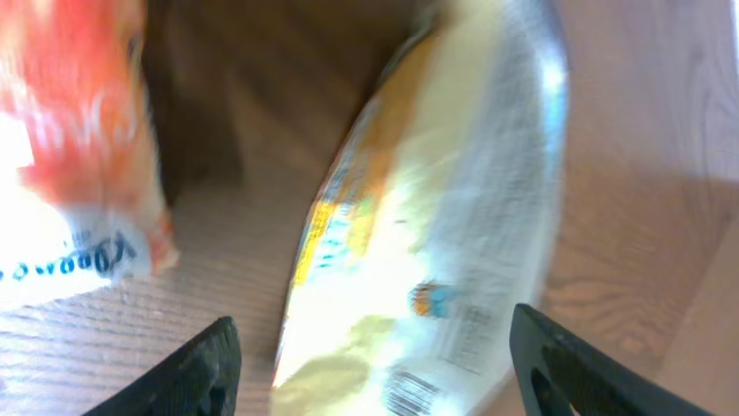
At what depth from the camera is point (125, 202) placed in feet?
0.29

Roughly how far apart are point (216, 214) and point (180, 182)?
0.054 feet

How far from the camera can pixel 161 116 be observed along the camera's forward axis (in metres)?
0.11

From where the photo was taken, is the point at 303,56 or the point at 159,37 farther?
the point at 303,56

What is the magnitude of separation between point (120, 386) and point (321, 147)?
11.1cm

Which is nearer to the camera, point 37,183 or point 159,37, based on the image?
point 37,183

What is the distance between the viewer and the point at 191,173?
123 millimetres

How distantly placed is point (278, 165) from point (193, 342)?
0.248ft

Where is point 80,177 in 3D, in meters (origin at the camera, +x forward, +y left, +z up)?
(0.080, 0.062, 0.006)

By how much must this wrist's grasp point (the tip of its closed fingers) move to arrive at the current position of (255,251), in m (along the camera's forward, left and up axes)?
(0.049, 0.042, 0.018)

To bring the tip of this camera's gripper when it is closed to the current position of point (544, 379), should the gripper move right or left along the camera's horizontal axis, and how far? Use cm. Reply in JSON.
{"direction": "right", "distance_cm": 3.9}

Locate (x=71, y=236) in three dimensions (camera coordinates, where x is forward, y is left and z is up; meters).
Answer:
(0.083, 0.066, -0.007)

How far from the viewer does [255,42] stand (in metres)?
0.12

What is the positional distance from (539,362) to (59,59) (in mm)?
118

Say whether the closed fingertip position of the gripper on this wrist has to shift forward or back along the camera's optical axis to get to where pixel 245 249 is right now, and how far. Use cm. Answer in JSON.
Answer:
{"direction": "forward", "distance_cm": 4.6}

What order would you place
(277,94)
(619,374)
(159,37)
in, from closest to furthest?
1. (619,374)
2. (159,37)
3. (277,94)

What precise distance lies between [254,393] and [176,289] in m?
0.06

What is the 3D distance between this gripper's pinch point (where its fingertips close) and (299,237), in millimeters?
69

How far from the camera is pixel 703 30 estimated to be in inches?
12.85

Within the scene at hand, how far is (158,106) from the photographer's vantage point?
11.3cm

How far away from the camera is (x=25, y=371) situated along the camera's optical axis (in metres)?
0.11

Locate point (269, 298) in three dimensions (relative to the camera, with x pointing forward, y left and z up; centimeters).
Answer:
(15.3, 3.9, -3.8)

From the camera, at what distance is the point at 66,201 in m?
0.08

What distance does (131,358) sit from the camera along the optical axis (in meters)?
0.13

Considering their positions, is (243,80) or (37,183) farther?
(243,80)

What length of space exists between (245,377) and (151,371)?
9.8 cm

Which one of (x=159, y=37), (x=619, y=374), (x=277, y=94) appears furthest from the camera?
(x=277, y=94)
